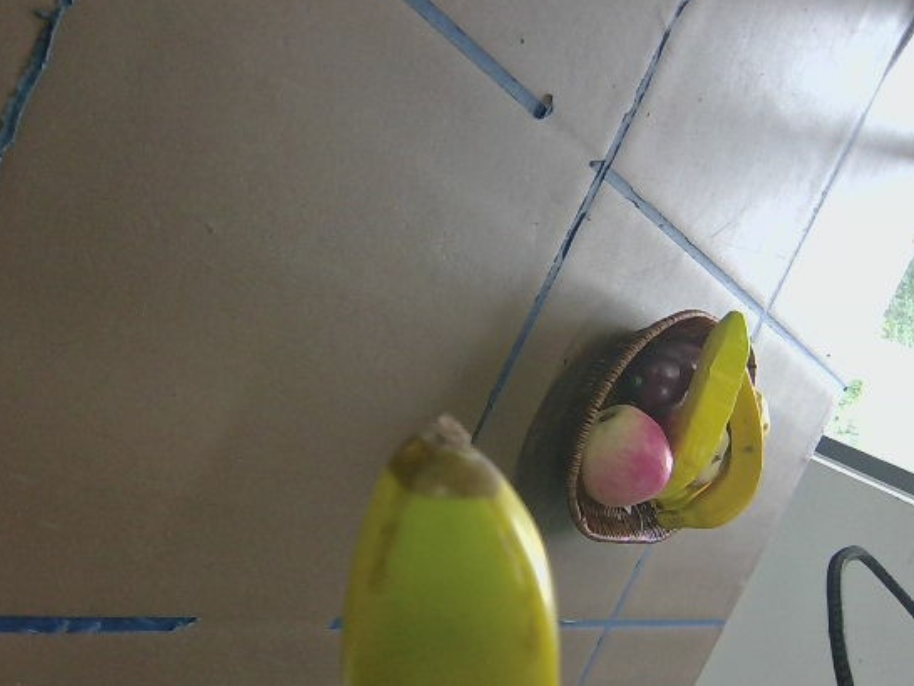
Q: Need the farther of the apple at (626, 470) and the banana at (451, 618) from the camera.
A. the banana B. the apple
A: B. the apple
